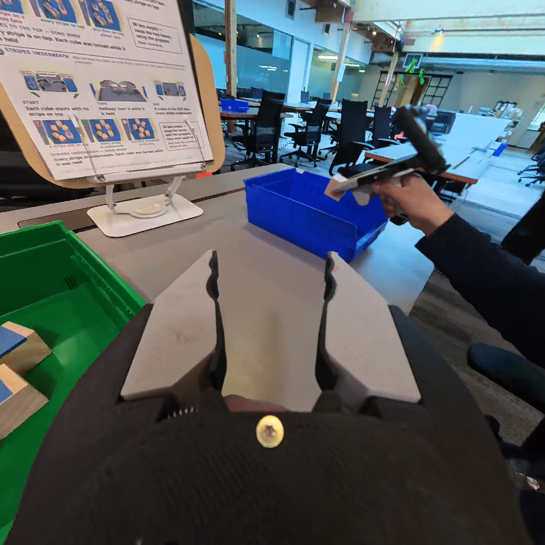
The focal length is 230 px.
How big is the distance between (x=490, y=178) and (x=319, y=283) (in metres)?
6.34

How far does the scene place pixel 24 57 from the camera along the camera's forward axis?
0.994 feet

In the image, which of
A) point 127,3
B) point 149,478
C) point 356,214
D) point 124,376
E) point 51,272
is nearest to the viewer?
point 149,478

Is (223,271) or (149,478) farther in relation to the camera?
(223,271)

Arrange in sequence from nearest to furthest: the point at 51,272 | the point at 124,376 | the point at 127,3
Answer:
the point at 124,376 → the point at 51,272 → the point at 127,3

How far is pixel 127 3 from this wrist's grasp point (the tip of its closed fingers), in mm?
507

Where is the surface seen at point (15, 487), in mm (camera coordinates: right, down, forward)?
(-205, 171, 182)

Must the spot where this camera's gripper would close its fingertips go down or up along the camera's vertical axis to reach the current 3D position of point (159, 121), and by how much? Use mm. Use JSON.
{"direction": "up", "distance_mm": 267}

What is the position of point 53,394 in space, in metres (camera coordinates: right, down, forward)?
(-0.227, 0.126, 0.236)

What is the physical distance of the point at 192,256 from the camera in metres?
0.45

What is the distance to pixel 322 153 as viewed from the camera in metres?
4.79

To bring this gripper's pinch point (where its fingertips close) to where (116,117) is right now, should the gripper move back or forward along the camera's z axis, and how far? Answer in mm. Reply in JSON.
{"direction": "forward", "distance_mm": 230}

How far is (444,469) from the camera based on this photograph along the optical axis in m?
0.05

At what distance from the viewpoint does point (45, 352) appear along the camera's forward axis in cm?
26.1

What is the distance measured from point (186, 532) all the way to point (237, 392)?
0.24 metres

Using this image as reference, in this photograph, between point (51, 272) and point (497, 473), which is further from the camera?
point (51, 272)

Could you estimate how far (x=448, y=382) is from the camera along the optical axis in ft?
0.21

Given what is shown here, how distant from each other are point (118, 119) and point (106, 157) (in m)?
0.07

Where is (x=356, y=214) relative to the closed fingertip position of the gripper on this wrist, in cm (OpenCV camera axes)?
(21.8, -13.6, 43.9)

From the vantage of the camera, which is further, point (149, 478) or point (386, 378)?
point (386, 378)

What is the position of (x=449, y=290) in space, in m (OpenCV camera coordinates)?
(1.310, 0.131, 1.692)

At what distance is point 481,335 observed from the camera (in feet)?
4.55

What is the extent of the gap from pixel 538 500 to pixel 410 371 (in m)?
0.37

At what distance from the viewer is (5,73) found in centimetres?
29.6

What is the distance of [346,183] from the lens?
470mm

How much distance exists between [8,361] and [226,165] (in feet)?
12.74

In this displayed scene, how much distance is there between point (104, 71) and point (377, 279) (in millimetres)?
582
